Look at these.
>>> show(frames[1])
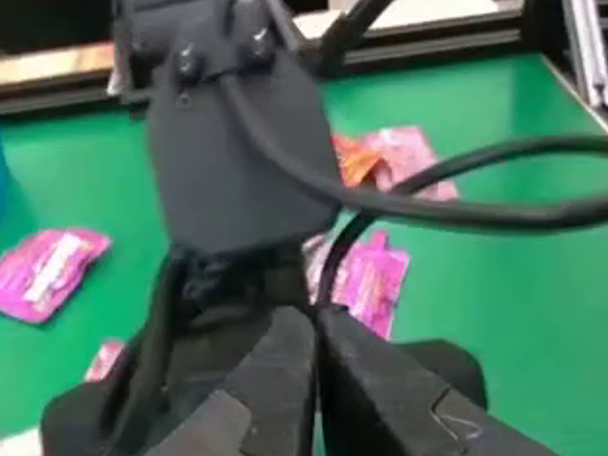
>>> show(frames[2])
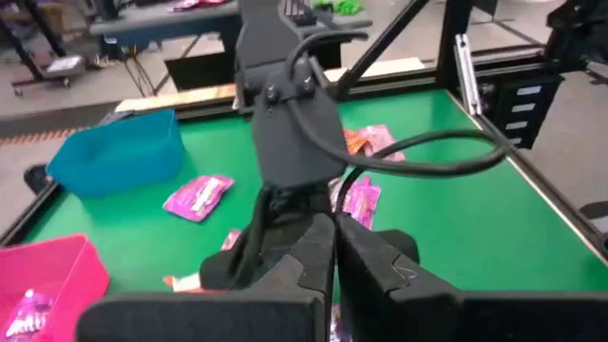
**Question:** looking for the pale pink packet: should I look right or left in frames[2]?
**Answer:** left

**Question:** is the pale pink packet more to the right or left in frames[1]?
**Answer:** left

